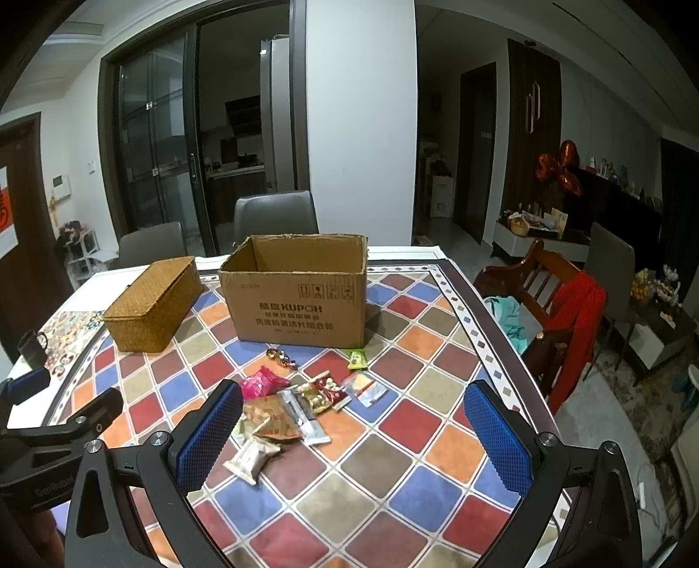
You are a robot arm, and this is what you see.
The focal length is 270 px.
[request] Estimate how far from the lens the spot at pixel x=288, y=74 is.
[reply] 1126 mm
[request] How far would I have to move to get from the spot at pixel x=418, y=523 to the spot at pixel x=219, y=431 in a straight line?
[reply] 270 mm
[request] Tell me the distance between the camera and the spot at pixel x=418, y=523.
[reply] 218 mm
